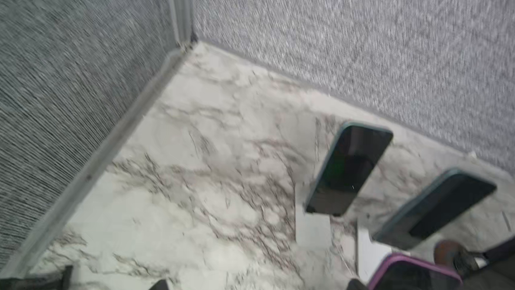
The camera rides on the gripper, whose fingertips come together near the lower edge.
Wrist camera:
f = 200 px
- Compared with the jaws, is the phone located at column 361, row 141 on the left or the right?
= right
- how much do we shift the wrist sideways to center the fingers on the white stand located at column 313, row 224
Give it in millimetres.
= 104 right
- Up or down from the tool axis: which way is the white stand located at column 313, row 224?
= down
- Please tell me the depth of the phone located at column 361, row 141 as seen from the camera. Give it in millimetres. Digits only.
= 253
